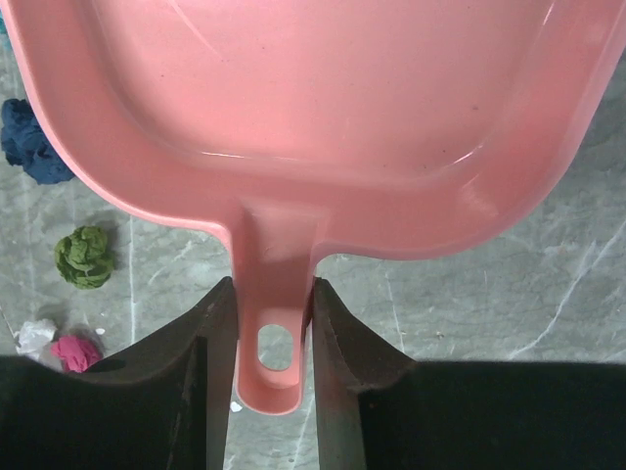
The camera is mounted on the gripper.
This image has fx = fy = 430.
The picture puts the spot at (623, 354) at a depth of 208 mm.
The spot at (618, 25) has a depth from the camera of 96 mm.
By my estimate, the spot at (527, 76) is 116 mm from the camera.
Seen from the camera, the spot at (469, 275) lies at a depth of 210 mm.
